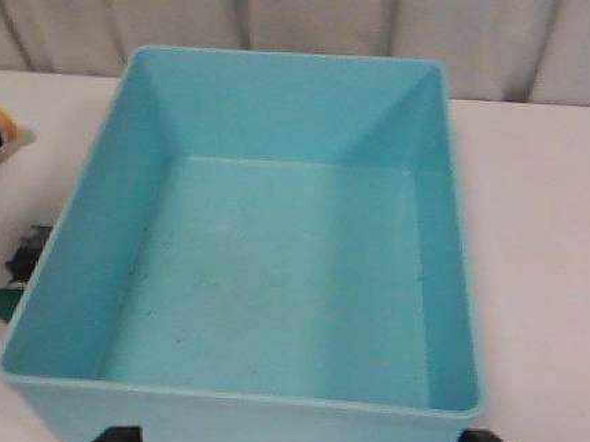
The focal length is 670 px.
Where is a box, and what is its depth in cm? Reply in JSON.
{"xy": [246, 294], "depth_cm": 49.1}
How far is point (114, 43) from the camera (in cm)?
64.1
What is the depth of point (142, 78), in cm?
51.8
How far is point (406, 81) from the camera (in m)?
0.517
